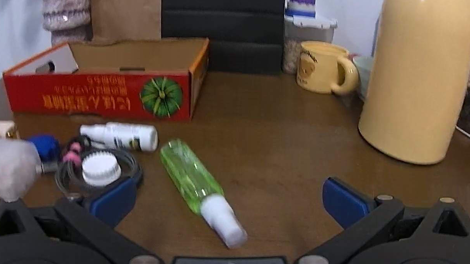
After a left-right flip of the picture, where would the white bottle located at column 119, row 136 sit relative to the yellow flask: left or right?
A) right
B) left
A)
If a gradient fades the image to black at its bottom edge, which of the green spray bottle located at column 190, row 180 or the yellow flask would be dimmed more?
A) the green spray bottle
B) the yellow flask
A)
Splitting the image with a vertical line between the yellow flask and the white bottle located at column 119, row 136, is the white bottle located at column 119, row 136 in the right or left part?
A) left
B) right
A)
